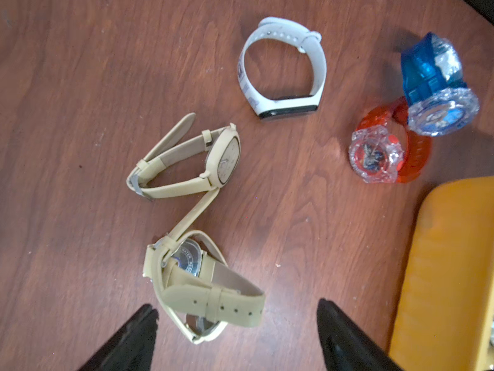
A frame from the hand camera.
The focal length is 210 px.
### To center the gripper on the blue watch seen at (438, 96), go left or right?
Right

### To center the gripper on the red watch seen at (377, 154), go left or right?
Right

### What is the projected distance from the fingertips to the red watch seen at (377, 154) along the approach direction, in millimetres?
83 millimetres

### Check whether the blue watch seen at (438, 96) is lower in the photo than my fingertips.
No

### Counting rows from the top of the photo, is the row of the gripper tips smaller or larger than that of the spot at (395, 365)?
Smaller

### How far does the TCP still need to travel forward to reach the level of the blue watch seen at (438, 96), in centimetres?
8.9 centimetres

